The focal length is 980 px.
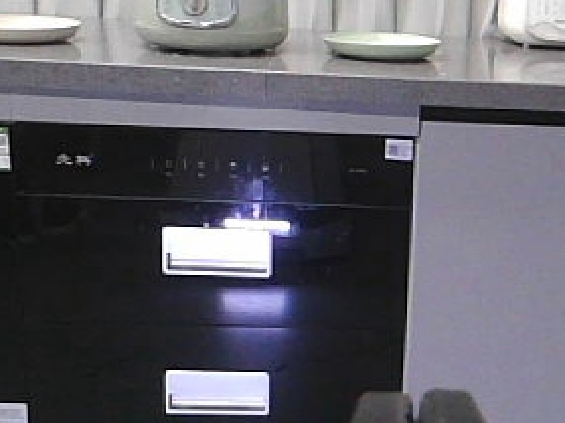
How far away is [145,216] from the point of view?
1.52 meters

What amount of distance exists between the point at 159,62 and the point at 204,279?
1.086 feet

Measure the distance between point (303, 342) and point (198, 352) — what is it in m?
0.16

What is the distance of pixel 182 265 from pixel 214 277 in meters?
0.05

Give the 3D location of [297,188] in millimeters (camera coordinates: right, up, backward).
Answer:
(23, 34, -1487)

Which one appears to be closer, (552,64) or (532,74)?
(532,74)

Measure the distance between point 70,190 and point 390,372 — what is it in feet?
1.83

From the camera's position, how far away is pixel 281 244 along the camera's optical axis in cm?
150.2

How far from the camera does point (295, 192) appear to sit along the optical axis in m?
1.49

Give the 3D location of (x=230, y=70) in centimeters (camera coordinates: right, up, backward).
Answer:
(-7.3, 20.3, -144.4)

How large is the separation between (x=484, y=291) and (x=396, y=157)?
0.817ft

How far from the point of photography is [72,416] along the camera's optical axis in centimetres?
162.5

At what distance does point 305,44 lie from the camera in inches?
69.17

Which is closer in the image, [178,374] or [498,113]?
[498,113]

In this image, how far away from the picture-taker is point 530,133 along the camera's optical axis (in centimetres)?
138.7

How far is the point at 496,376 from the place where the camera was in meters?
1.52

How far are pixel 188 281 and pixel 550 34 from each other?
81.5 centimetres

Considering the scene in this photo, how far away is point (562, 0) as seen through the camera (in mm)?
1773

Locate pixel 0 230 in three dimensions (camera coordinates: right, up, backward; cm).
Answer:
(-41.1, -2.8, -154.0)

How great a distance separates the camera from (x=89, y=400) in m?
1.61

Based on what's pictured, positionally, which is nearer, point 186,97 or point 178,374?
point 186,97
